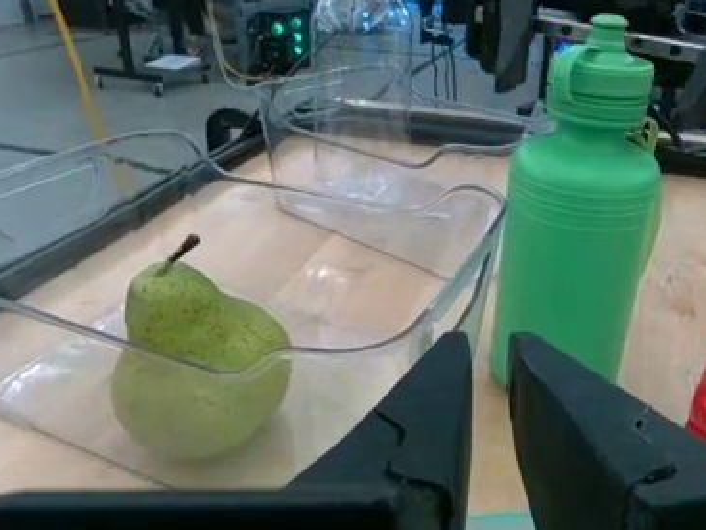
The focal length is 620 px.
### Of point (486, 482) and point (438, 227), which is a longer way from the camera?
Point (438, 227).

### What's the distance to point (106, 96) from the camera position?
4091 millimetres.

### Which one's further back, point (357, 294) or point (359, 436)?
Point (357, 294).

